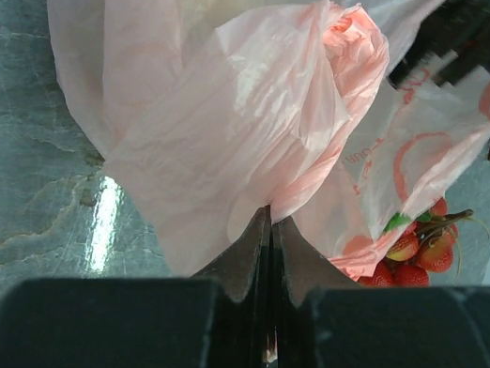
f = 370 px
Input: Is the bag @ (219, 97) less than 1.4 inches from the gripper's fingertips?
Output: no
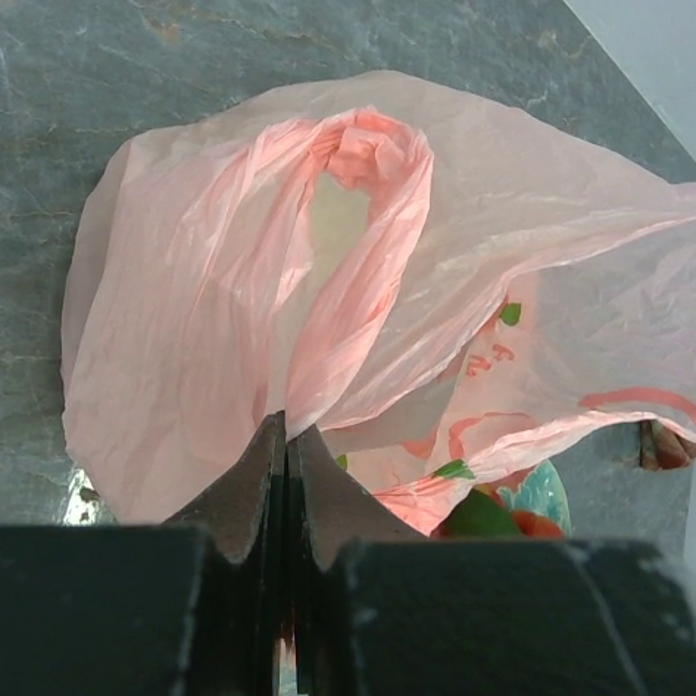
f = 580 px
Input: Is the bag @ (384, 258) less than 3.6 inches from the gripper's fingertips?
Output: yes
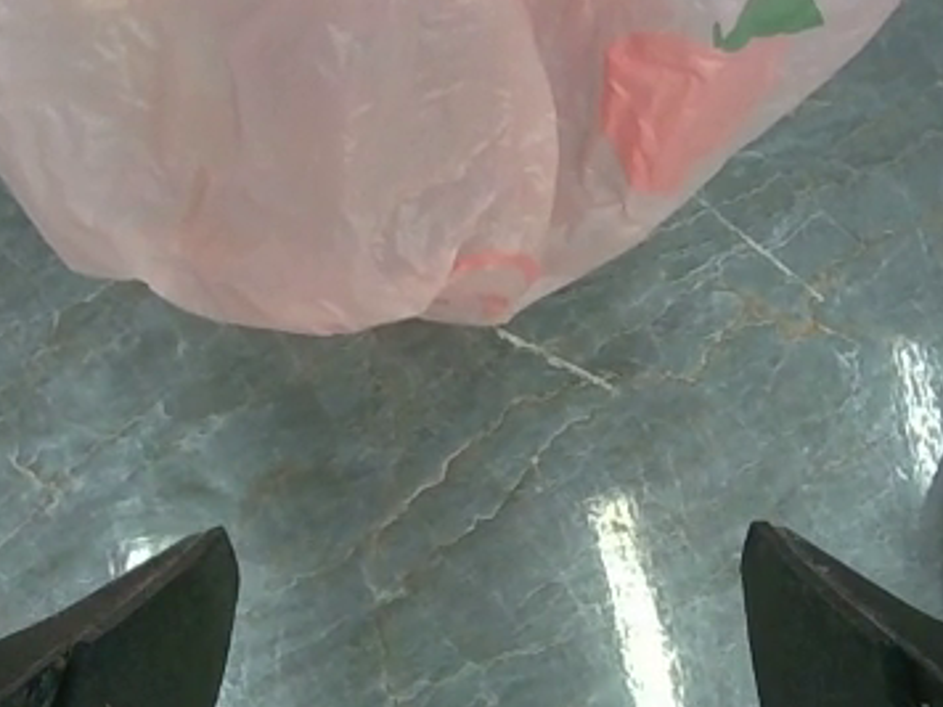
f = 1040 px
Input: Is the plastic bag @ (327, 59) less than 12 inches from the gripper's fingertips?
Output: yes
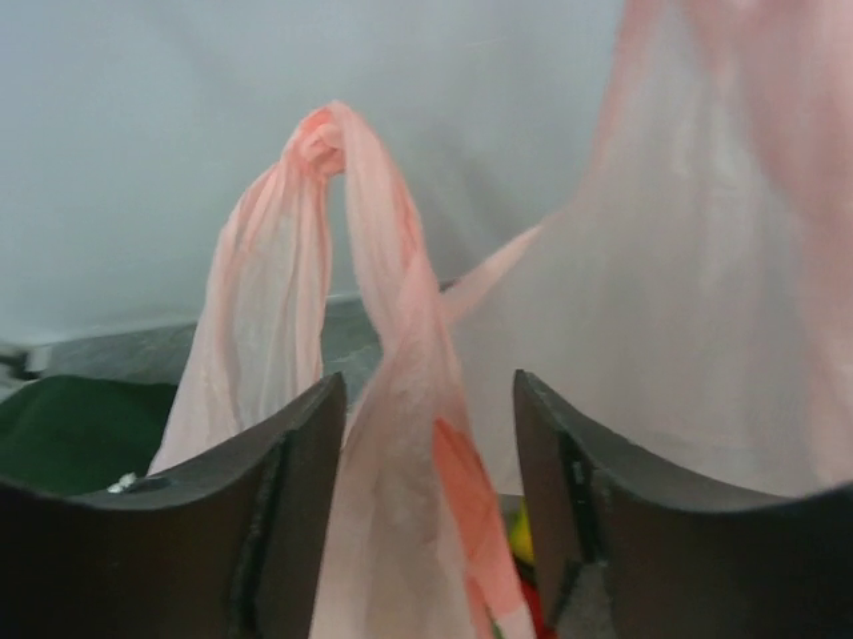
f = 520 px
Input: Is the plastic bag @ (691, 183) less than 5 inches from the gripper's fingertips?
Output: no
